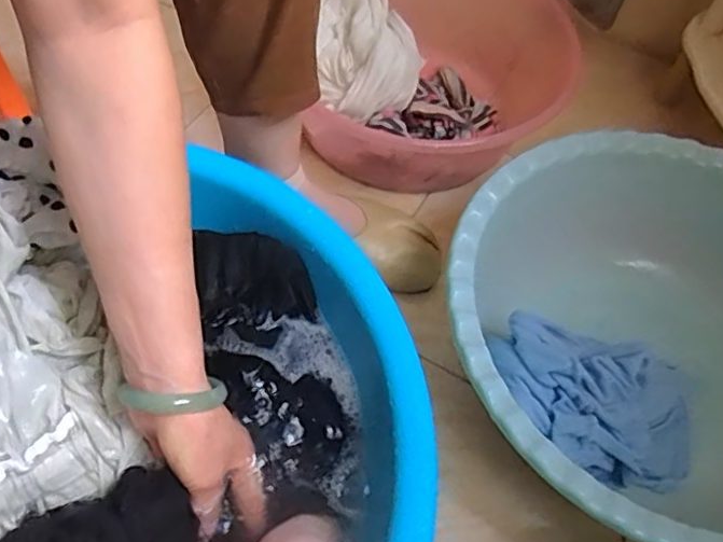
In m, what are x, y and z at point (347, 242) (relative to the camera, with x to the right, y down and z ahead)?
(-0.012, -0.022, 0.477)

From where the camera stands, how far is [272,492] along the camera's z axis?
443mm

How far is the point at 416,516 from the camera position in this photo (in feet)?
1.23

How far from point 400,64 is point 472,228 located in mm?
224

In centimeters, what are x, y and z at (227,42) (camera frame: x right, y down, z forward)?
(-9.6, -16.3, 43.5)

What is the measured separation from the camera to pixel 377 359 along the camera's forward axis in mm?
436

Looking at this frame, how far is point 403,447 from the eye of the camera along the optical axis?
1.311 ft

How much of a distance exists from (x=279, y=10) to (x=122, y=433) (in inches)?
12.27

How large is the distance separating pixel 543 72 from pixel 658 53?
22.8cm

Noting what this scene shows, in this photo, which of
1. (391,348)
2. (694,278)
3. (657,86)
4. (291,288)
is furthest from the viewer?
(657,86)

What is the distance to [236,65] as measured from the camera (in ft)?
1.48

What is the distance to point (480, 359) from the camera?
0.49m

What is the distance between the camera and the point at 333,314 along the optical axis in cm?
48.9

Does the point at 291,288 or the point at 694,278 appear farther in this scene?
the point at 694,278

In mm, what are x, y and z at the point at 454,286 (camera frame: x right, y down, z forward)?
(75, 12, 522)

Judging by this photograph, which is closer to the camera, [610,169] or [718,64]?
[610,169]

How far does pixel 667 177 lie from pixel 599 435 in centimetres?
27.5

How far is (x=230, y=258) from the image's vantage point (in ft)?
1.64

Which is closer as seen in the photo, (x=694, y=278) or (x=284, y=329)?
(x=284, y=329)

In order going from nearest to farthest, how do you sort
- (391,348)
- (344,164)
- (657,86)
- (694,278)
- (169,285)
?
1. (169,285)
2. (391,348)
3. (694,278)
4. (344,164)
5. (657,86)

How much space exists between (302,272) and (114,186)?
18.6 cm

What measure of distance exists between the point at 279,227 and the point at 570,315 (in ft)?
1.14

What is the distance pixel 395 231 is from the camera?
65.7cm
